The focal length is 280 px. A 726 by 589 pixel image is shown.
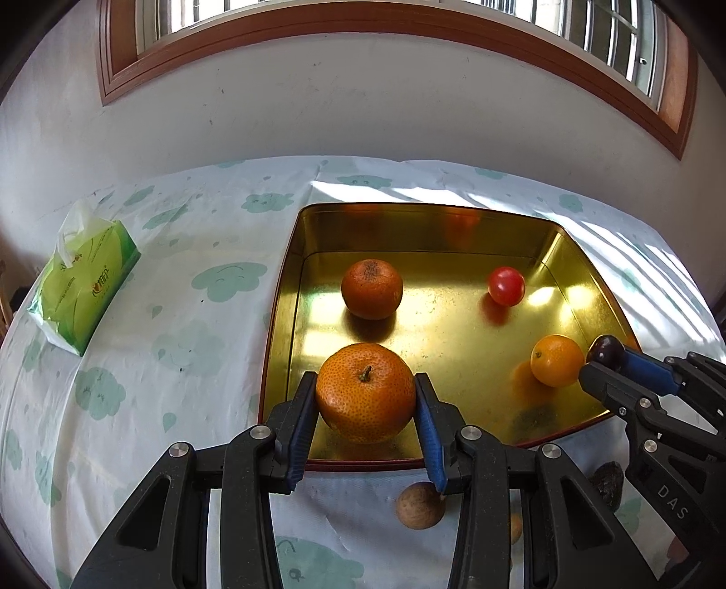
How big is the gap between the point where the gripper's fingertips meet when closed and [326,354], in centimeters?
5.1

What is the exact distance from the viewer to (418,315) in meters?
0.198

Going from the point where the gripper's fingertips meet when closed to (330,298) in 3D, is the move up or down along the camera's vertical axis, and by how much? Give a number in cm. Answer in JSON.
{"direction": "up", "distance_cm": 4.1}

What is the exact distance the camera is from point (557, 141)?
1.343 ft

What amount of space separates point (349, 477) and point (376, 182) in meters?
0.321

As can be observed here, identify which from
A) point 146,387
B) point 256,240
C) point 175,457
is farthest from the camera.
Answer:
point 256,240

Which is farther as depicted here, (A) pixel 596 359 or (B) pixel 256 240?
(B) pixel 256 240

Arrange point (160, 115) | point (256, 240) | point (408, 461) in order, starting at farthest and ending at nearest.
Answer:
point (160, 115), point (256, 240), point (408, 461)

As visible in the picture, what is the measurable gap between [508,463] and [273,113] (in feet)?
1.959

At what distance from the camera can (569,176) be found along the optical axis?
464 millimetres

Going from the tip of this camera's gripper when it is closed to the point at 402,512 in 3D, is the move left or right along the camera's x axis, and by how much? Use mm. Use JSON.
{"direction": "right", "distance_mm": 18}

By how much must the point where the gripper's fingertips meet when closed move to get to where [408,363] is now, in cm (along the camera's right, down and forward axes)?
(2.8, 0.2, 4.3)

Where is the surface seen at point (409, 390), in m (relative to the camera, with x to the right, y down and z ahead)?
(0.017, 0.032, 0.100)

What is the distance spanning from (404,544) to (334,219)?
22.1 centimetres

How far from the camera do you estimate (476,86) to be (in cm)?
36.4

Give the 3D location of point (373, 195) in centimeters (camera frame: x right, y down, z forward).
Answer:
(1.1, -13.0, 30.8)

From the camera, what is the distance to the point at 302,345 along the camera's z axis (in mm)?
179

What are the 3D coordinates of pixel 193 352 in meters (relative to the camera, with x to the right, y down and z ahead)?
(-0.122, 0.033, 0.170)

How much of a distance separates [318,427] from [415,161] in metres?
0.377

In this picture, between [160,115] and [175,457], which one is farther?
[160,115]

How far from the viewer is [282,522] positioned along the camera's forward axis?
108 millimetres

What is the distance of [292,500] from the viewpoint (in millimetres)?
117

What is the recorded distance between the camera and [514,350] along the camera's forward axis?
180mm

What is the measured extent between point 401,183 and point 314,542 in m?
0.367

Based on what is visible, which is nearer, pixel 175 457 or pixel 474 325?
pixel 175 457

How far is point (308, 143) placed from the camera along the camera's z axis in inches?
18.86

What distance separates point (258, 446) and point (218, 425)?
0.097m
